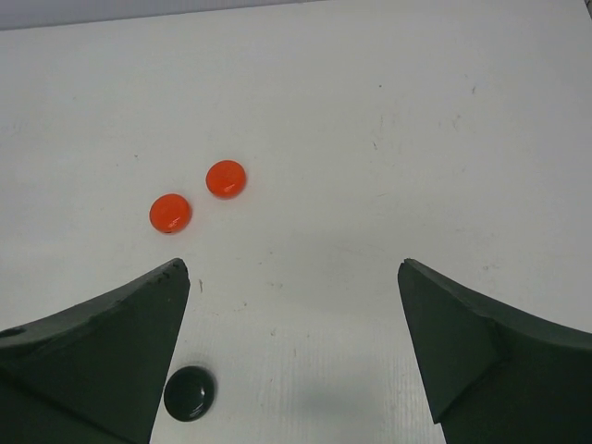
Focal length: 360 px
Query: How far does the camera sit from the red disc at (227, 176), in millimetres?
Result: 433 millimetres
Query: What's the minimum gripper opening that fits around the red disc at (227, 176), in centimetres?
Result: 4.7 centimetres
